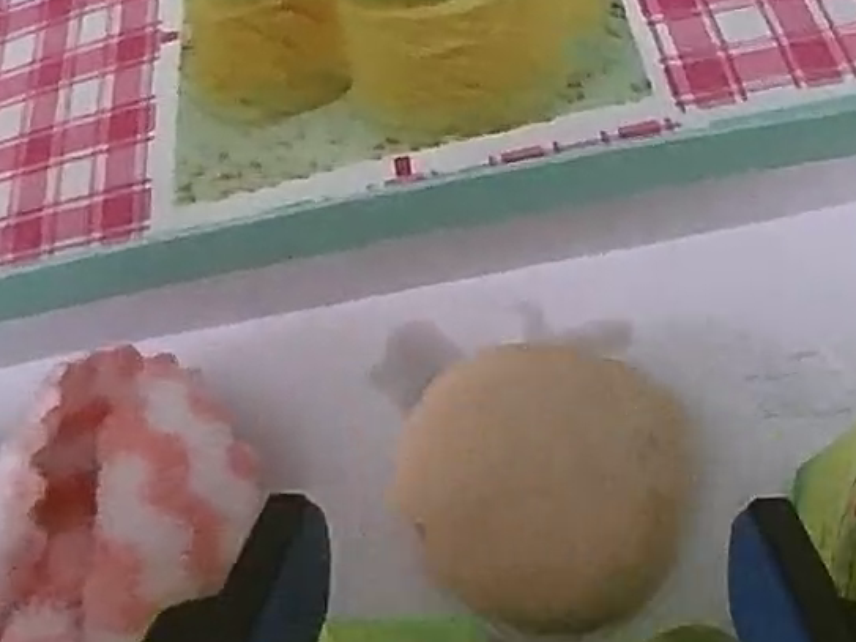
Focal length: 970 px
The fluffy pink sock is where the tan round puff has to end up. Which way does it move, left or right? left
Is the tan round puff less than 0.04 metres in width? no
